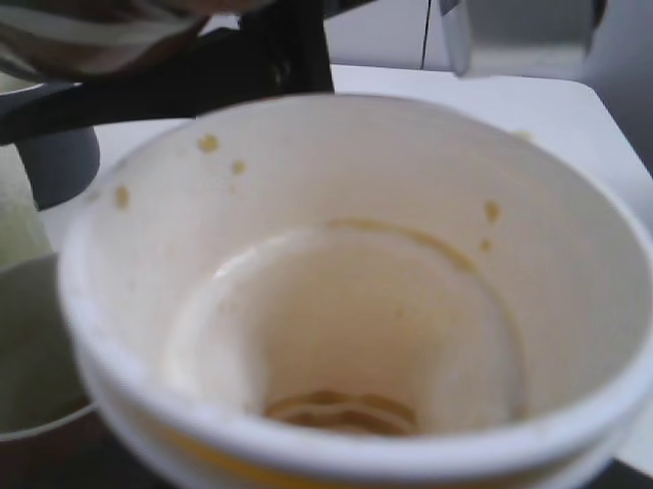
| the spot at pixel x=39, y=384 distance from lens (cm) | 19.7 |
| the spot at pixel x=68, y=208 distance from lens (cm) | 35.7 |
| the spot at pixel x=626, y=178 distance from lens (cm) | 41.3 |
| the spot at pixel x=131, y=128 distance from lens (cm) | 45.3 |
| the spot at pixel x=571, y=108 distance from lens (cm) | 52.1 |
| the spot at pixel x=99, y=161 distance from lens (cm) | 39.7 |
